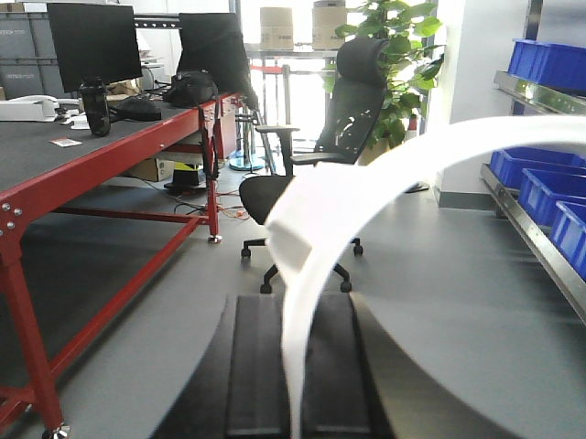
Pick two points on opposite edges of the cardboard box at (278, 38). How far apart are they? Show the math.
Actual size ≈ 22.0 cm
Edge pixels: (261, 38), (292, 38)
Size in the image = 292 − 261 = 31 px
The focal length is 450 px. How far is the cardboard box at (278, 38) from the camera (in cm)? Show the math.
Distance = focal length × actual size / size in the image = 450 × 22.0 / 31 = 319.4 cm
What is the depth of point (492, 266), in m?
2.231
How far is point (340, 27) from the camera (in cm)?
306.2
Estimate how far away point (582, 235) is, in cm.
150.1
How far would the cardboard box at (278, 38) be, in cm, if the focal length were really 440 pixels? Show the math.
Distance = focal length × actual size / size in the image = 440 × 22.0 / 31 = 312.3 cm
